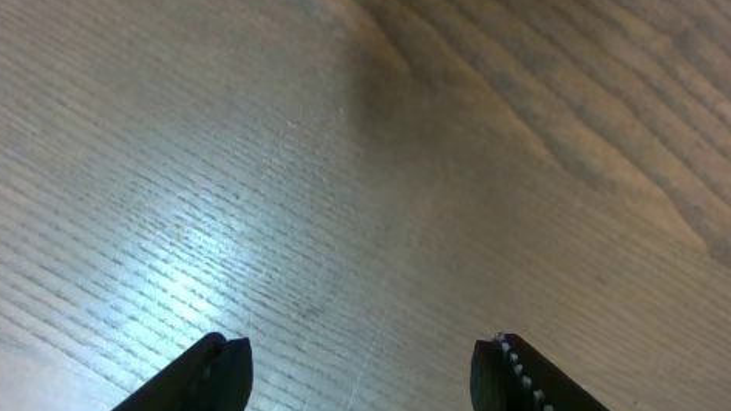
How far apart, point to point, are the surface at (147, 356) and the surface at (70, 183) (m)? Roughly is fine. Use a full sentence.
From the surface at (147, 356) to the surface at (70, 183) it is 0.08 m.
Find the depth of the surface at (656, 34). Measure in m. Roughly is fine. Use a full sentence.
From where the picture was taken, the surface at (656, 34) is about 0.21 m away.
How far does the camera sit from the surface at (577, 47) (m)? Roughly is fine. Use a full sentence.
The z-distance from the camera to the surface at (577, 47) is 0.21 m.
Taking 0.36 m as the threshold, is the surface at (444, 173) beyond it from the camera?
No.
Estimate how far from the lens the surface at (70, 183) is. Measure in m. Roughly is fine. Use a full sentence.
The camera's distance to the surface at (70, 183) comes out to 0.20 m.
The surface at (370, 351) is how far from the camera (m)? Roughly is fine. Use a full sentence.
Seen from the camera, the surface at (370, 351) lies at a depth of 0.23 m.
